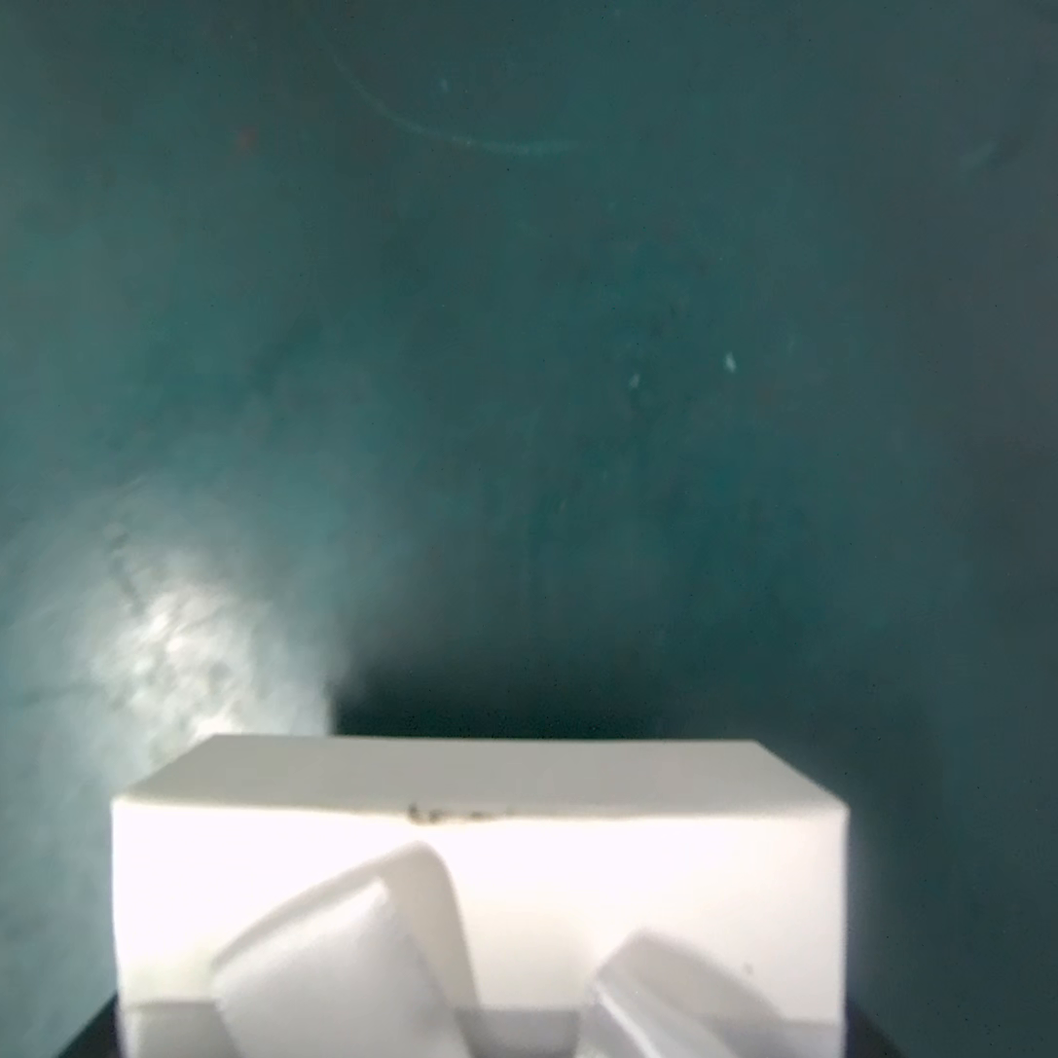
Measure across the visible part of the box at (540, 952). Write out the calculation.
Physical size ≈ 7.1 cm
Edges: (116, 952), (844, 952)
Size in the image = 844 - 116 = 728 px
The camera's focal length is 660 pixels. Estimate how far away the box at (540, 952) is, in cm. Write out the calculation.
Distance from the camera = focal length * physical size / size in the image = 660 * 7.1 / 728 = 6.4 cm
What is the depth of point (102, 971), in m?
0.118
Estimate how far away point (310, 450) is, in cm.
11.2
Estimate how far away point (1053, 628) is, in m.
0.100
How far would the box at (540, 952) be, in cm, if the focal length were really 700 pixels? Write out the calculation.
Distance from the camera = focal length * physical size / size in the image = 700 * 7.1 / 728 = 6.8 cm
